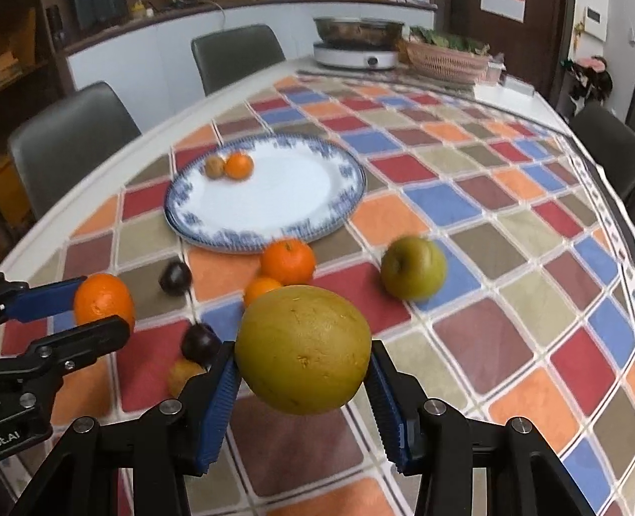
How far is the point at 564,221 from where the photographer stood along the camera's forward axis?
0.30 m

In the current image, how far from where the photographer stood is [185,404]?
7.3 cm

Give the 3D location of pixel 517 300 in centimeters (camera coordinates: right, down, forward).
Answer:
(17.1, 3.5, 22.3)

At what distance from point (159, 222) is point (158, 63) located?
992mm

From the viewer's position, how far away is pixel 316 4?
1474 mm

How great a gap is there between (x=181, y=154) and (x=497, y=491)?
47.5 cm

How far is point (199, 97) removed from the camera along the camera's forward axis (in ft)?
3.70

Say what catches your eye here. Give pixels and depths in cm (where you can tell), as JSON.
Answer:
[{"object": "big yellow-green pear", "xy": [304, 348], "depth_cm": 9.1}, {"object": "small brown fruit", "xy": [183, 373]}]

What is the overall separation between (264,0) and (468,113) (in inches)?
58.65

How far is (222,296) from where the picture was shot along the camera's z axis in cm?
23.1

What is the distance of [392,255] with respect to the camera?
215 mm

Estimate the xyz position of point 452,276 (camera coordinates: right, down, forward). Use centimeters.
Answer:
(11.3, 1.5, 24.1)

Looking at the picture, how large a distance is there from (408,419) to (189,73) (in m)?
1.36

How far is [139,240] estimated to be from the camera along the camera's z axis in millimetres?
279

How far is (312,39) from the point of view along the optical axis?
1.65 meters

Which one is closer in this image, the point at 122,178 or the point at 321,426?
the point at 321,426

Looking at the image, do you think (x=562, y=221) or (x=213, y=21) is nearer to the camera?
(x=562, y=221)

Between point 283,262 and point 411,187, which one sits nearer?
point 283,262
